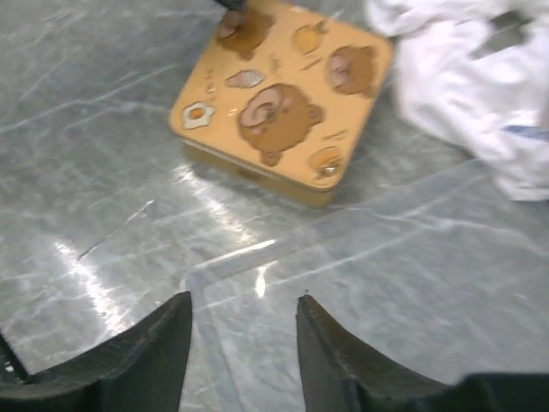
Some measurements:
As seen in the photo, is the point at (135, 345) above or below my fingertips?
below
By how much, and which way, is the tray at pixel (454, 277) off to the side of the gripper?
208 mm to the right
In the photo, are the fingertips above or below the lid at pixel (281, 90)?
below
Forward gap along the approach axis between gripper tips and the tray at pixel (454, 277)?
173 mm
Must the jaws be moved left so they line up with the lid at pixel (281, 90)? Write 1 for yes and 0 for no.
0
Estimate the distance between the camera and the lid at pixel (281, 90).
419 mm
